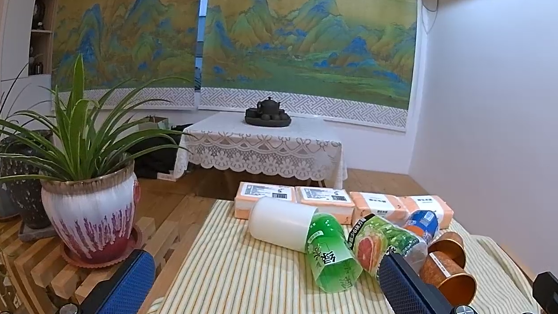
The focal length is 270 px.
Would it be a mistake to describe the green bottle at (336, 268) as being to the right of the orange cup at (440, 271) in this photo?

yes

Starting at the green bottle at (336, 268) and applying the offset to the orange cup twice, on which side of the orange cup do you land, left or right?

right

